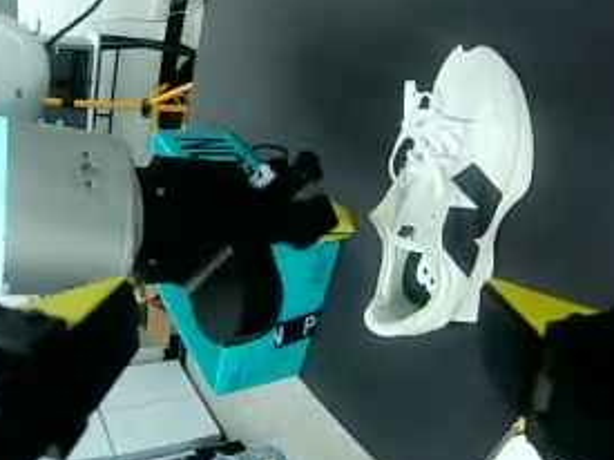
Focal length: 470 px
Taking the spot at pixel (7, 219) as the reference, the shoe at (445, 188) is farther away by 0.2 m.
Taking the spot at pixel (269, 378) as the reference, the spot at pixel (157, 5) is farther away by 2.2 m.
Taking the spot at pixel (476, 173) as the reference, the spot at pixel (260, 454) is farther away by 2.1 m.
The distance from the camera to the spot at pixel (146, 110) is 2.6 m.
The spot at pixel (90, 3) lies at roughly 2.6 m from the camera.
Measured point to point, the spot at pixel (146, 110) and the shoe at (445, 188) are 2.6 m apart.
